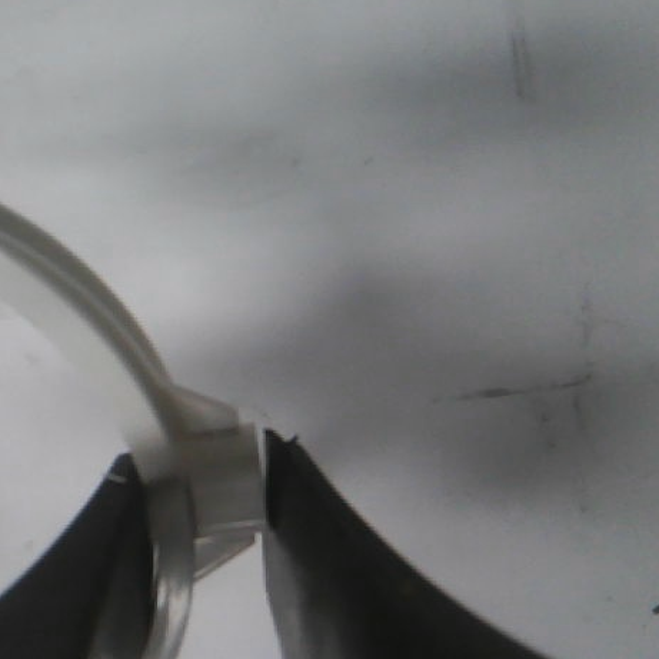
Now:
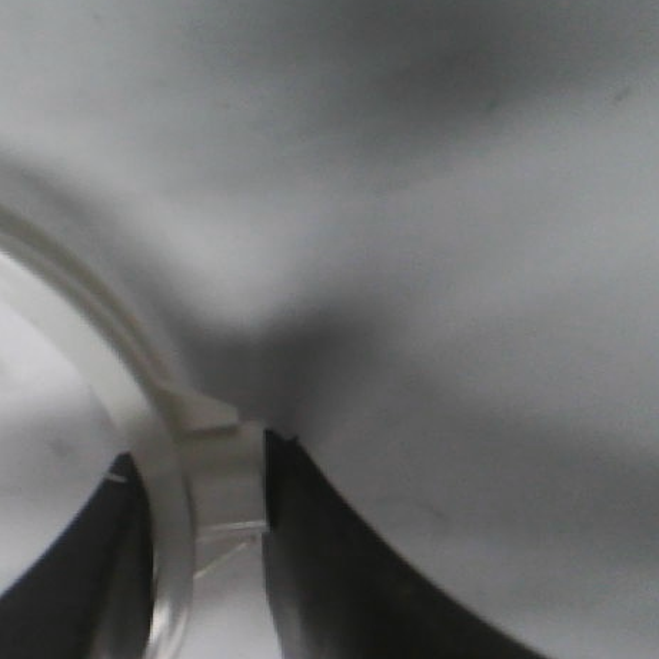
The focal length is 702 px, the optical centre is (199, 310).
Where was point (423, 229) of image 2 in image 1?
[254, 233]
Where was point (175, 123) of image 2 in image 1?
[107, 160]
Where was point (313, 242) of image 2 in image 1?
[188, 237]
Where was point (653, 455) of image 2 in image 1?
[398, 385]
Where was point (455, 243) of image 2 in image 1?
[273, 243]
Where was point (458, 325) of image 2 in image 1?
[275, 294]
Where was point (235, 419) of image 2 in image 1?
moved
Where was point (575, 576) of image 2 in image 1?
[353, 467]
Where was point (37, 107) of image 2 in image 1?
[26, 146]
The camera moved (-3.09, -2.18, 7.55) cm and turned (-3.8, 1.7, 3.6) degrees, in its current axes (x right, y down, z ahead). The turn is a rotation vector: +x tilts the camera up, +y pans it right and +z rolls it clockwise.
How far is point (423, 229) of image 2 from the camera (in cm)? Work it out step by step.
Match in image 1: (254, 233)
Lens distortion: small
With the camera's turn undone = (254, 233) rotated by (3.8, -1.7, -3.6) degrees = (227, 183)
Shift in x = 227 - 423 = -196 px
Pixels from centre = 227 - 199 = 28 px
Depth = (focal length * move right - pixels from centre * move ahead) / shift = (702 * (-3.09) - 28 * 7.55) / (-196) = (-2169.18 - 211.4) / (-196) = -2380.58 / (-196) = 12.1 cm
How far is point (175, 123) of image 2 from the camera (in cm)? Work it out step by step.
Match in image 1: (107, 160)
Lens distortion: small
With the camera's turn undone = (107, 160) rotated by (3.8, -1.7, -3.6) degrees = (73, 117)
Shift in x = 73 - 175 = -102 px
Pixels from centre = 73 - 199 = -126 px
Depth = (focal length * move right - pixels from centre * move ahead) / shift = (702 * (-3.09) - (-126) * 7.55) / (-102) = (-2169.18 - (-951.3)) / (-102) = -1217.88 / (-102) = 11.9 cm
